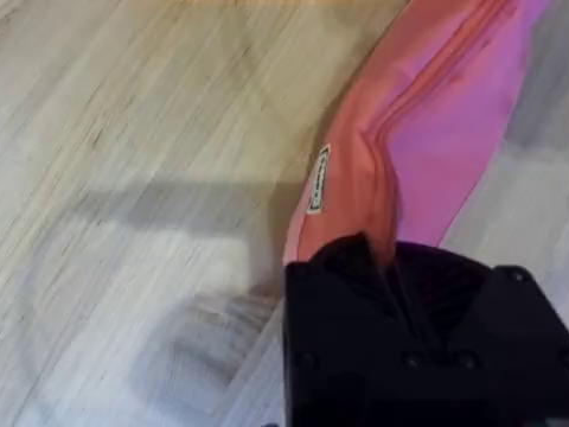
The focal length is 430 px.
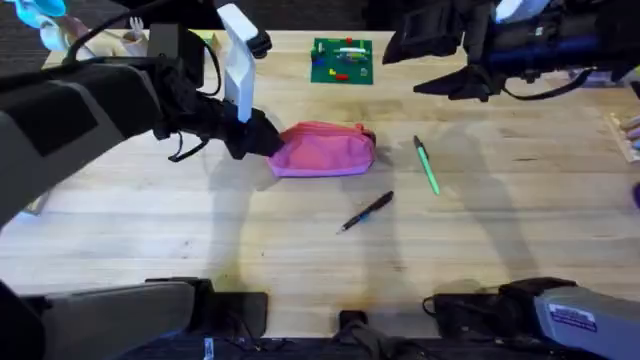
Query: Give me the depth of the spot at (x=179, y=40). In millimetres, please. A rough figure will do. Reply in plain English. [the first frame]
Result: The camera is 270 mm from the spot at (x=179, y=40).
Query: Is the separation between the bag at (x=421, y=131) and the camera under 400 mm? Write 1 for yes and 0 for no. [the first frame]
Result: 1
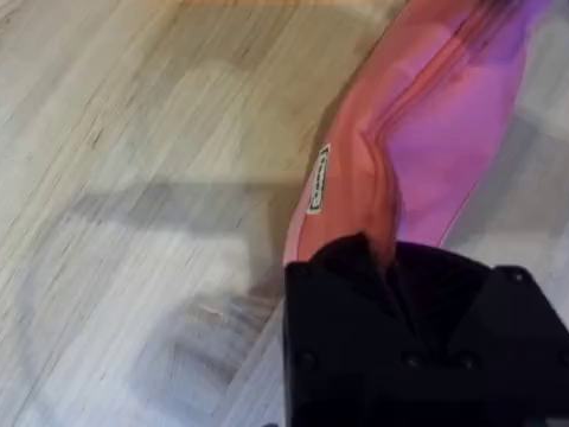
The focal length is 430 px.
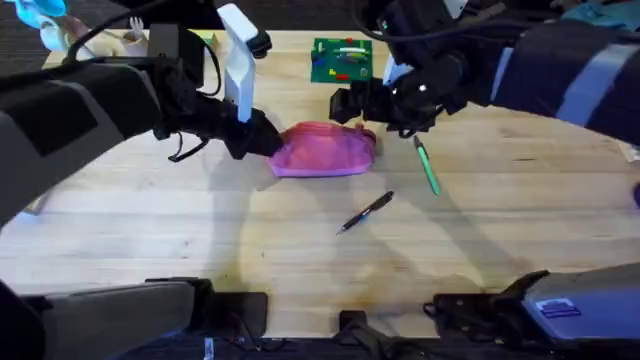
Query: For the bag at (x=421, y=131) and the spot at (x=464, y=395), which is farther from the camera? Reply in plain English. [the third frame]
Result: The bag at (x=421, y=131) is the farther one.
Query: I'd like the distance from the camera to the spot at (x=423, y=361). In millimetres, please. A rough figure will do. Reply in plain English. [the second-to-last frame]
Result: About 103 mm.
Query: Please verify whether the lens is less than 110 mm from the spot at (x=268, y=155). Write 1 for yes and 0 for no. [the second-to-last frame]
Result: 0
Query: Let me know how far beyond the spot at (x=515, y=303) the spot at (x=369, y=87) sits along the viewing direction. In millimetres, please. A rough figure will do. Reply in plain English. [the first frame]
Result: Looks like 91 mm.
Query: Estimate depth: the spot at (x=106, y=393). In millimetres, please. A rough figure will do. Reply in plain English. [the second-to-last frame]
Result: Around 246 mm.
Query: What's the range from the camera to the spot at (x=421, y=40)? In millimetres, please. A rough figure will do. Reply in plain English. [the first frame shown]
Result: Roughly 212 mm from the viewpoint.
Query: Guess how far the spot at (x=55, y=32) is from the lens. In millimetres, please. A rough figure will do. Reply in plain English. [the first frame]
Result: I'd say 261 mm.
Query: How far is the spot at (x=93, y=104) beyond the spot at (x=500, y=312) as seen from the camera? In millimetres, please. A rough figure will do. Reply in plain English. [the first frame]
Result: About 142 mm.
